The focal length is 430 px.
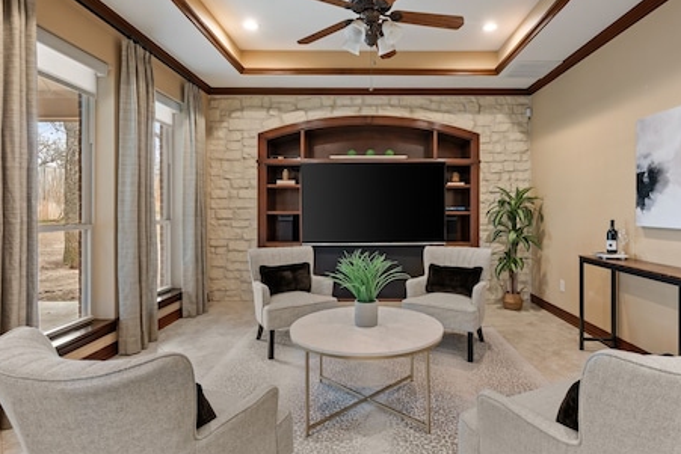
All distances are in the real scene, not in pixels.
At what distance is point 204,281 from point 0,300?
103 inches

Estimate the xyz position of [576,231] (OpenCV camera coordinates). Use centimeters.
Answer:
(238, 4, 414)

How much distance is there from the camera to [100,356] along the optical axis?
3.40 meters

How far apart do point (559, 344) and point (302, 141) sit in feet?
11.6

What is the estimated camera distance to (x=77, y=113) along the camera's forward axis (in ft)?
11.5

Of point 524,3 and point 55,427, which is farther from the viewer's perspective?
point 524,3

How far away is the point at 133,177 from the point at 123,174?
82 mm

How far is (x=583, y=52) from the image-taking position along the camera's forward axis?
3.79 m

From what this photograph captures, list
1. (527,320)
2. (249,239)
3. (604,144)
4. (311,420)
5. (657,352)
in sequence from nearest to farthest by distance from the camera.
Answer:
(311,420) < (657,352) < (604,144) < (527,320) < (249,239)

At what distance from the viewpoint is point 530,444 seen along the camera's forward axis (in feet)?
4.31

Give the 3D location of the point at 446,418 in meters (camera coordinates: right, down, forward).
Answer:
(0.61, 1.08, 2.45)

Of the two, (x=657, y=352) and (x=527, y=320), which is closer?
(x=657, y=352)

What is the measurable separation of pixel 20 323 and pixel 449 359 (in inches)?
108

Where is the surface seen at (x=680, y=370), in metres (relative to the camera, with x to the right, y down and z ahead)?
(0.81, 0.34, 0.98)

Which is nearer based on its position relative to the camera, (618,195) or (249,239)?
(618,195)

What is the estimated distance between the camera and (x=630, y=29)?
315cm

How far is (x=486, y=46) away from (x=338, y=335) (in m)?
3.64

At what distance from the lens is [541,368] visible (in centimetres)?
314

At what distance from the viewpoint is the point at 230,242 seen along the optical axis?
540 centimetres

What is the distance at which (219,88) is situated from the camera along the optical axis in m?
5.26

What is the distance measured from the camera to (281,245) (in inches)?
213

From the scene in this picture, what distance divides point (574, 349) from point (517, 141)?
2.67 metres

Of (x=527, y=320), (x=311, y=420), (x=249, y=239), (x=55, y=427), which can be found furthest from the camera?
(x=249, y=239)
